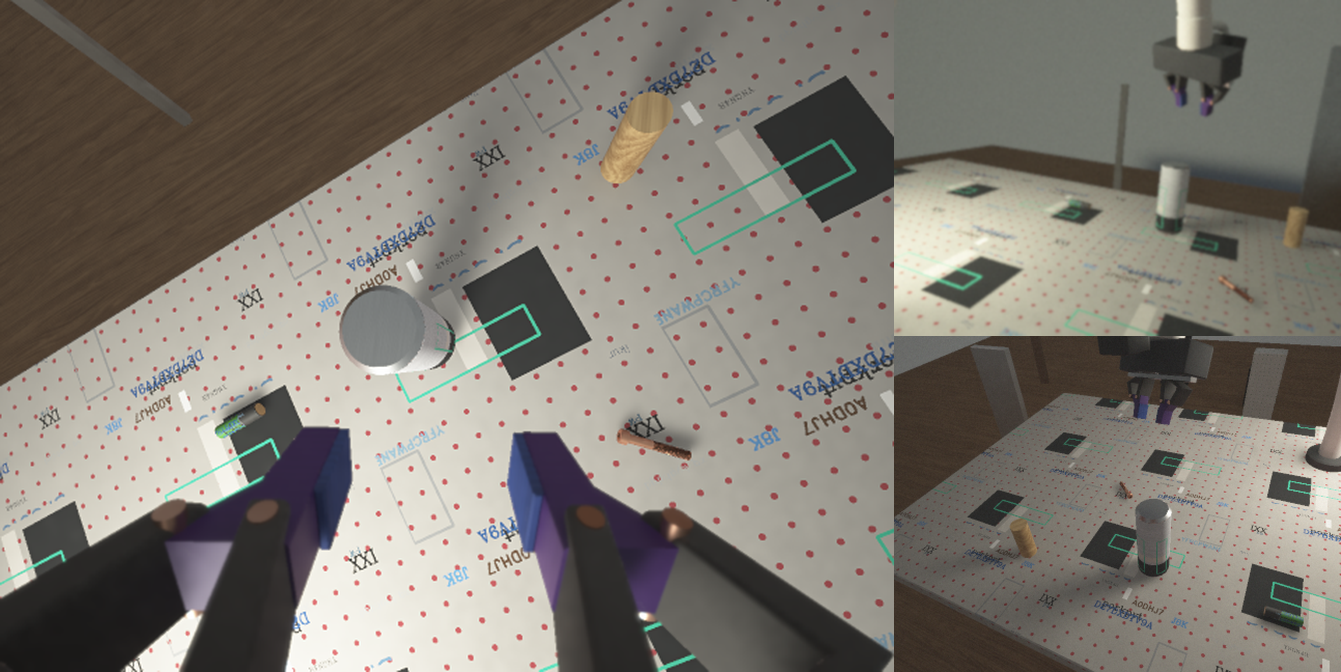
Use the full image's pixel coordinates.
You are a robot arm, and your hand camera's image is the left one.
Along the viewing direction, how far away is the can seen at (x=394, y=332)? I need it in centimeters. About 20.3 cm from the camera.
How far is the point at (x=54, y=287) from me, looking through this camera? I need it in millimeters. The point at (x=54, y=287) sits about 1550 mm away.
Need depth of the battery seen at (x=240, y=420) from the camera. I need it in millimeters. Roughly 348 mm from the viewpoint.
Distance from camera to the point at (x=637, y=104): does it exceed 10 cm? Yes
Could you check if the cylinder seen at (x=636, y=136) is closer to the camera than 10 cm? No
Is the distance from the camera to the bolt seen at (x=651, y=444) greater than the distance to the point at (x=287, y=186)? No
